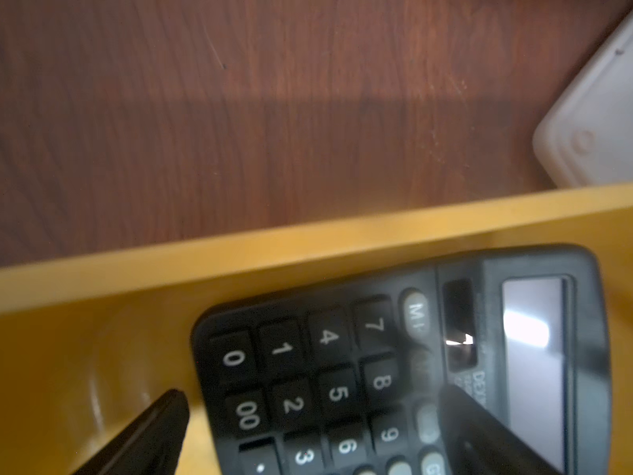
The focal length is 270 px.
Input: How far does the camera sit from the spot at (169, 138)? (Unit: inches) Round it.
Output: About 4 in.
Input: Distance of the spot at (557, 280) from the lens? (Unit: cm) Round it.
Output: Approximately 10 cm.
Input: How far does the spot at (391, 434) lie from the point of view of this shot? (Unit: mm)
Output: Around 90 mm.
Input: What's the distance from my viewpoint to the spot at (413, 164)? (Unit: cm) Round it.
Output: I'd estimate 12 cm.
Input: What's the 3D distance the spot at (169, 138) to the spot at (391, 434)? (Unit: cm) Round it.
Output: About 13 cm apart.
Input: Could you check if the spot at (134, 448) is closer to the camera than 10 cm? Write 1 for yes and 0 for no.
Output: 1
